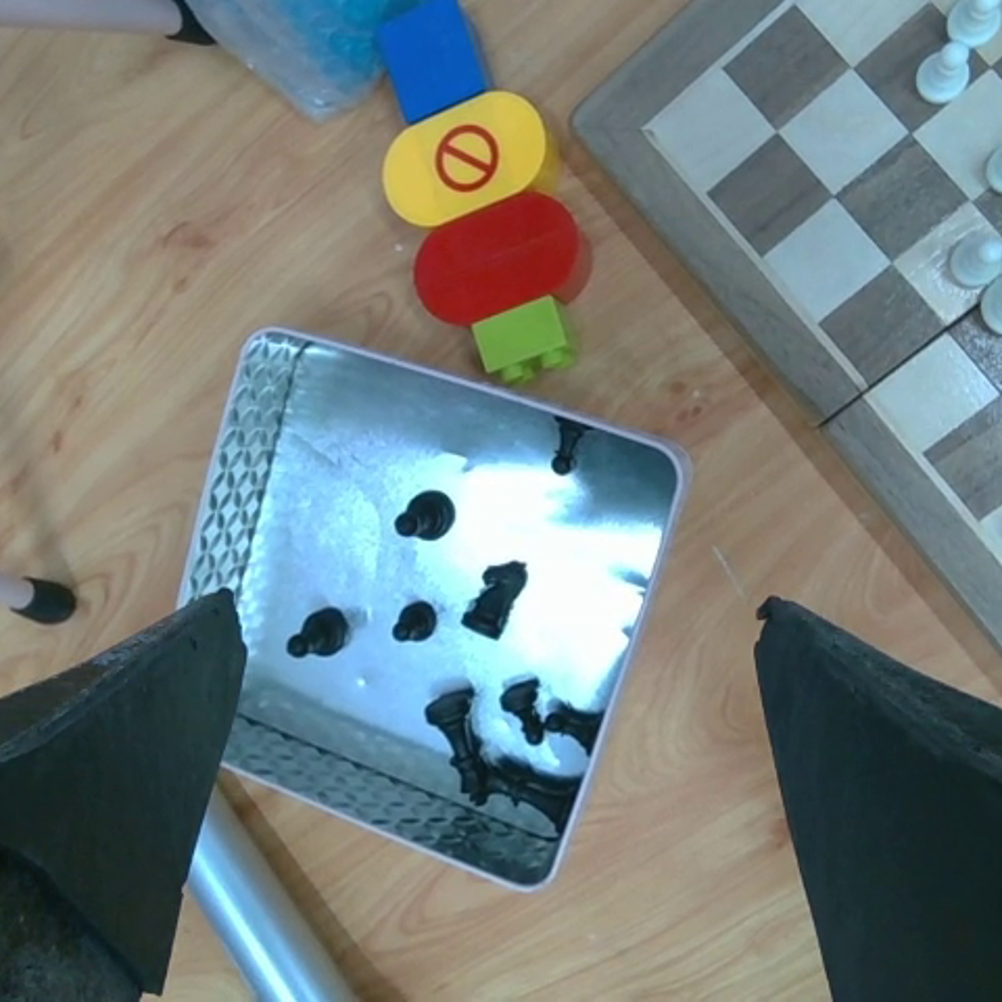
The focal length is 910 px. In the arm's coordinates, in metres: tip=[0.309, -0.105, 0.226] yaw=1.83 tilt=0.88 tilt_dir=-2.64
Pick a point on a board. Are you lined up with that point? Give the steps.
Board: pixel (800, 176)
Going straight down, the gripper lands at: (647, 533)
Offset right in the image ≈ 0.053 m
Offset up in the image ≈ 0.126 m
Image right, in the arm's axes = (cos(yaw), sin(yaw)) = (cos(1.83), sin(1.83)) = (-0.256, 0.967)
Image up, in the arm's axes = (-sin(yaw), cos(yaw)) = (-0.967, -0.256)
Move = offset right · image right + offset up · image up = 0.053 · (-0.256, 0.967) + 0.126 · (-0.967, -0.256) = (-0.135, 0.019) m
New position = tip + move = (0.309, -0.105) + (-0.135, 0.019) = (0.174, -0.086) m
Distance to move = √((-0.135)² + 0.019²) = 0.136 m
Lined up (within 0.02 m)? 0.136 ≥ 0.02, so no
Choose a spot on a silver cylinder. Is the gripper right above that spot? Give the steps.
Silver cylinder: pixel (253, 929)
Going straight down, the gripper lands at: (647, 533)
Offset right in the image ≈ -0.158 m
Offset up in the image ≈ -0.169 m
Image right, in the arm's axes = (cos(yaw), sin(yaw)) = (cos(1.83), sin(1.83)) = (-0.256, 0.967)
Image up, in the arm's axes = (-sin(yaw), cos(yaw)) = (-0.967, -0.256)
Move = offset right · image right + offset up · image up = -0.158 · (-0.256, 0.967) + (-0.169) · (-0.967, -0.256) = (0.204, -0.110) m
New position = tip + move = (0.309, -0.105) + (0.204, -0.110) = (0.513, -0.215) m
Distance to move = √(0.204² + (-0.110)²) = 0.232 m
Lined up (within 0.02 m)? 0.232 ≥ 0.02, so no
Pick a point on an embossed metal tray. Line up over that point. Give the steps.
Embossed metal tray: pixel (358, 428)
Going straight down, the gripper lands at: (647, 533)
Offset right in the image ≈ -0.121 m
Offset up in the image ≈ 0.040 m
Image right, in the arm's axes = (cos(yaw), sin(yaw)) = (cos(1.83), sin(1.83)) = (-0.256, 0.967)
Image up, in the arm's axes = (-sin(yaw), cos(yaw)) = (-0.967, -0.256)
Move = offset right · image right + offset up · image up = -0.121 · (-0.256, 0.967) + 0.040 · (-0.967, -0.256) = (-0.008, -0.127) m
New position = tip + move = (0.309, -0.105) + (-0.008, -0.127) = (0.301, -0.232) m
Distance to move = √((-0.008)² + (-0.127)²) = 0.127 m
Lined up already (within 0.02 m)? 0.127 ≥ 0.02, so no
